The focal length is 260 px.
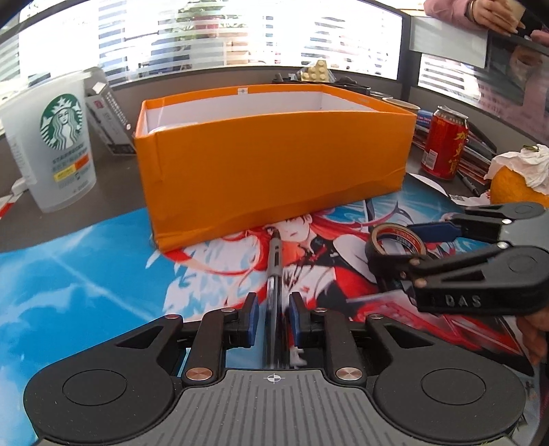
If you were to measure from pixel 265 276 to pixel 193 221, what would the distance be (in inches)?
2.77

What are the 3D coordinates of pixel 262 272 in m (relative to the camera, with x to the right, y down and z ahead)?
(-0.009, 0.027, 0.192)

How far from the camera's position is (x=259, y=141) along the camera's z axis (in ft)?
0.576

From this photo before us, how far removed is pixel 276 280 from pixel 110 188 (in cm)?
27.8

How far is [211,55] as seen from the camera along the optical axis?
38.2 centimetres

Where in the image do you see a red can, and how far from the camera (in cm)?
[444, 144], 30.6 cm

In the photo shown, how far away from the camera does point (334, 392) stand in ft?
0.172

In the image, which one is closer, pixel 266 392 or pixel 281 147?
pixel 266 392

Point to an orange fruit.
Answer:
[515,185]

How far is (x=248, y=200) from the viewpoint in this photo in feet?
0.667

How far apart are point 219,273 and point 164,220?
0.059 m

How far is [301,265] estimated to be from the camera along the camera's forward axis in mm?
200

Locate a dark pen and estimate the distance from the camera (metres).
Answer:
(275, 261), 0.188 metres

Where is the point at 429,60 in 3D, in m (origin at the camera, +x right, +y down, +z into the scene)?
(0.409, -0.466, 0.464)

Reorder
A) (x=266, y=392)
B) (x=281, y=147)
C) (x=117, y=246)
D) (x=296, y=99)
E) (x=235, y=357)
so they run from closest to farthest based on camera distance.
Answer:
1. (x=266, y=392)
2. (x=235, y=357)
3. (x=281, y=147)
4. (x=117, y=246)
5. (x=296, y=99)

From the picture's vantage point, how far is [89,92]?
0.817 feet

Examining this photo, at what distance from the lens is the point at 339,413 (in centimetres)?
4.5

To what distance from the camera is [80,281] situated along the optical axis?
0.567ft

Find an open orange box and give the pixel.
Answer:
[275, 165]

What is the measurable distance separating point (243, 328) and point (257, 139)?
13.1 cm

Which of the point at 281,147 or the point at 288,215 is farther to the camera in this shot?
the point at 288,215
